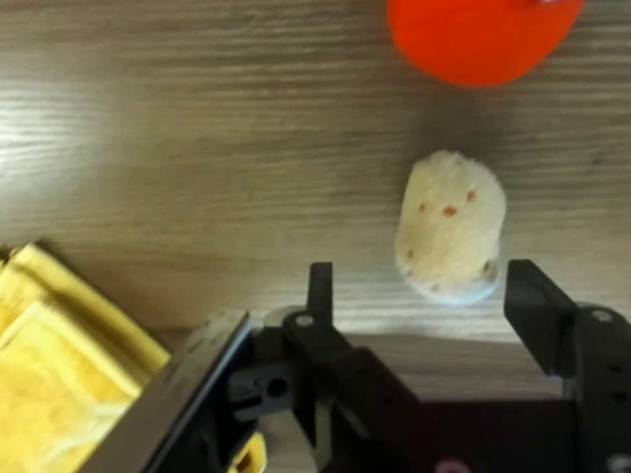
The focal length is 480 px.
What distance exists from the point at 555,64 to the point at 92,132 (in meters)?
0.180

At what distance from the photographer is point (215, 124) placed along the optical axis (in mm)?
193

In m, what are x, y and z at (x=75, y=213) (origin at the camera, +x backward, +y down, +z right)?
(-0.229, -0.010, -0.110)

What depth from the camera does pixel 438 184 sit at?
0.532ft

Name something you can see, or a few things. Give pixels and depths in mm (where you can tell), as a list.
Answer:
- red ball (482,39)
- small beige speckled ball (449,227): 160 mm
- cloth (22,388): 261 mm

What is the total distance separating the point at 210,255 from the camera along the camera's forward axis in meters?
0.226

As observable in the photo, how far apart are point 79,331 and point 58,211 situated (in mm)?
57

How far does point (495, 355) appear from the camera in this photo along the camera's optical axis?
0.224m

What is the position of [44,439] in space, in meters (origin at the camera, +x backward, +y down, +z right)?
(-0.274, 0.111, -0.148)

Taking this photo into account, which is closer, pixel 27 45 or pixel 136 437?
pixel 136 437

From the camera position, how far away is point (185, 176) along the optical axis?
207 mm

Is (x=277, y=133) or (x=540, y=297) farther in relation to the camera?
(x=277, y=133)

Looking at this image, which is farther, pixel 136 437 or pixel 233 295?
pixel 233 295

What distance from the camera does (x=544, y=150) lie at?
0.173m

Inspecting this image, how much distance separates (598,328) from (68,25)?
0.657 feet

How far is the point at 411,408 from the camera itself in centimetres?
8.2

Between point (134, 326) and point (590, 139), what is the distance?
0.218 m

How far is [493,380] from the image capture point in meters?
0.232
